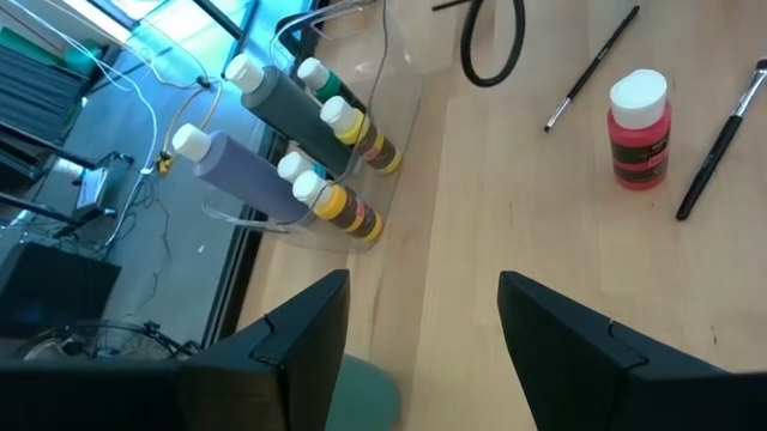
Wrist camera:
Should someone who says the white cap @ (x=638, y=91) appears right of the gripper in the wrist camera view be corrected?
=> no
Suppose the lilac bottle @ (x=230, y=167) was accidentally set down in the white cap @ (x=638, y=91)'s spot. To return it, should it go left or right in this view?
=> left
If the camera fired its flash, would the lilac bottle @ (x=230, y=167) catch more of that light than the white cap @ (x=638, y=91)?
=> no
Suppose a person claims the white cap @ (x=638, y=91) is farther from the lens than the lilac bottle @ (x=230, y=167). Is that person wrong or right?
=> wrong
